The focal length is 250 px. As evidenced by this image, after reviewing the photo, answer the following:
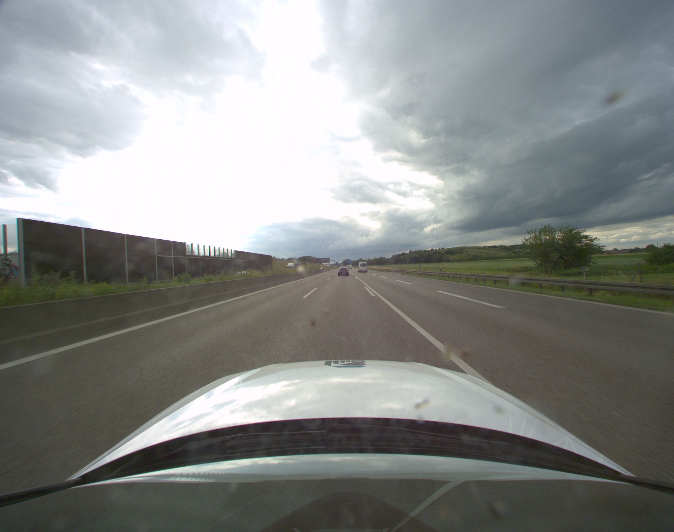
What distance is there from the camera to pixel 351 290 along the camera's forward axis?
16514 mm

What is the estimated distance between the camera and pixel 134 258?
1296 inches

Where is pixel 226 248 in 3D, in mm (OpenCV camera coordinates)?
(-27061, -3588, 59346)

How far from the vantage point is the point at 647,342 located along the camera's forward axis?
4.62 m

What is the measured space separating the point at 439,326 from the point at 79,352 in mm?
7631

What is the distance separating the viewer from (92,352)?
16.1ft

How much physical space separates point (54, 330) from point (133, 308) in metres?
2.15

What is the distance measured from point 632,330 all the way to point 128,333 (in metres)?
11.6

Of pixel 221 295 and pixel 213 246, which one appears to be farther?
pixel 213 246

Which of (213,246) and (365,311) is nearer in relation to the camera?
(365,311)

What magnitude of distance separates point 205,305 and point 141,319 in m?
3.20

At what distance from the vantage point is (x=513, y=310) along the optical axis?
317 inches

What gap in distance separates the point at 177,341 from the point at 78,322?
2885 mm

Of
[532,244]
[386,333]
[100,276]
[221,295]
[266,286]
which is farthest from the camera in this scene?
[532,244]

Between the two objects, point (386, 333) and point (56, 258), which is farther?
point (56, 258)

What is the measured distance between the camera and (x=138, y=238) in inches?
1319

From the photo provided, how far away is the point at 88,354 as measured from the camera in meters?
4.73

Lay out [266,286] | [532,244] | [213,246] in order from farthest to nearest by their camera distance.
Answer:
[213,246] → [532,244] → [266,286]

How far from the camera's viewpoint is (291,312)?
8.70m

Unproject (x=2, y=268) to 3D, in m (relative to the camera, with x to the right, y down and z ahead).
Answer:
(-31.70, 0.38, 23.55)

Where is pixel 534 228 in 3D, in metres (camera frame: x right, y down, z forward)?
(33.63, -6.11, 43.92)

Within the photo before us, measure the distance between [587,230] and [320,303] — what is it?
49.5 metres

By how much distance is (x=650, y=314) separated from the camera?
7000 mm
